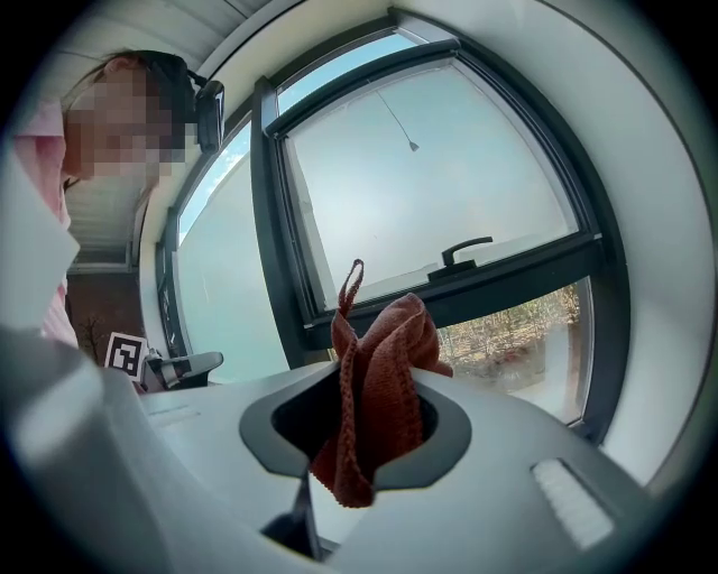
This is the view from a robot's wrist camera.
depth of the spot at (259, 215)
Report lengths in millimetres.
505 millimetres
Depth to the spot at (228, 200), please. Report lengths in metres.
0.792 metres
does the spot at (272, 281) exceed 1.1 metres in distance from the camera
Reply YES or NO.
NO
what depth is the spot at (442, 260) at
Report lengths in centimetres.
40.8 centimetres
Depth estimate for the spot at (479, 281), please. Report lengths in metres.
0.323 metres
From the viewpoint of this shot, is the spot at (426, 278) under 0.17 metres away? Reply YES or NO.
NO
